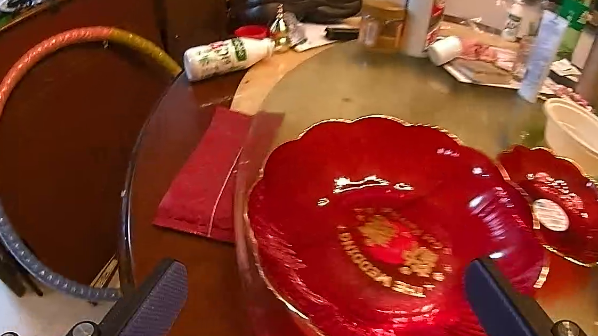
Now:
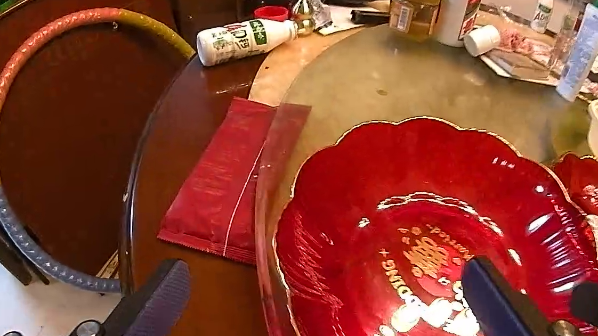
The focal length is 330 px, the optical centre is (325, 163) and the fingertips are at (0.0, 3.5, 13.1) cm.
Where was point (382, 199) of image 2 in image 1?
[338, 184]
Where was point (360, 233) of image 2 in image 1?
[319, 211]
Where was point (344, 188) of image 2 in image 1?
[305, 175]
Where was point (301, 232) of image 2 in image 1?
[268, 212]
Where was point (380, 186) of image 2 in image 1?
[336, 173]
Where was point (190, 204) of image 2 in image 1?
[180, 196]
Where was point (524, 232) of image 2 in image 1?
[465, 209]
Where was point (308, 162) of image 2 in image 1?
[273, 154]
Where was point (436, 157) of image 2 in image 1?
[386, 149]
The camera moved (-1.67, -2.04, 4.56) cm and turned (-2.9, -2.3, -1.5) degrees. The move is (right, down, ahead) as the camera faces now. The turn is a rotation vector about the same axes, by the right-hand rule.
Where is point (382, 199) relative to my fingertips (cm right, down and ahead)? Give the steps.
Same point in image 1: (338, 184)
Lens distortion: small
Corrected for the turn = (338, 184) rotated by (2.9, 2.3, 1.5) degrees = (351, 168)
Disparity in x = 351 - 382 = -31 px
Pixels from centre = 351 - 325 = 26 px
Depth = (focal length · move right - pixels from centre · move ahead) / disparity = (330 · (-1.67) - 26 · 4.56) / (-31) = (-551.1 - 118.56) / (-31) = -669.66 / (-31) = 21.6 cm
Right of the camera = (x - centre x) · depth / focal length = (382 - 325) · 21.6 / 330 = 3.7 cm
Down from the camera = (y - centre y) · depth / focal length = (199 - 163) · 21.6 / 330 = 2.4 cm
Offset = (right, down, depth) - fingertips = (3.7, 2.4, 21.6) - (0.0, 3.5, 13.1) = (3.7, -1.1, 8.5) cm
Would closing now pinch that exact spot? no
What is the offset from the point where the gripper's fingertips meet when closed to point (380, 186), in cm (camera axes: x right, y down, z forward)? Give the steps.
Same point in image 1: (336, 173)
Lens distortion: small
Corrected for the turn = (336, 173) rotated by (2.9, 2.3, 1.5) degrees = (349, 157)
Disparity in x = 349 - 380 = -31 px
Pixels from centre = 349 - 325 = 24 px
Depth = (focal length · move right - pixels from centre · move ahead) / disparity = (330 · (-1.67) - 24 · 4.56) / (-31) = (-551.1 - 109.44) / (-31) = -660.54 / (-31) = 21.3 cm
Right of the camera = (x - centre x) · depth / focal length = (380 - 325) · 21.3 / 330 = 3.5 cm
Down from the camera = (y - centre y) · depth / focal length = (186 - 163) · 21.3 / 330 = 1.5 cm
Offset = (right, down, depth) - fingertips = (3.5, 1.5, 21.3) - (0.0, 3.5, 13.1) = (3.5, -2.0, 8.2) cm
Would closing now pinch that exact spot? no
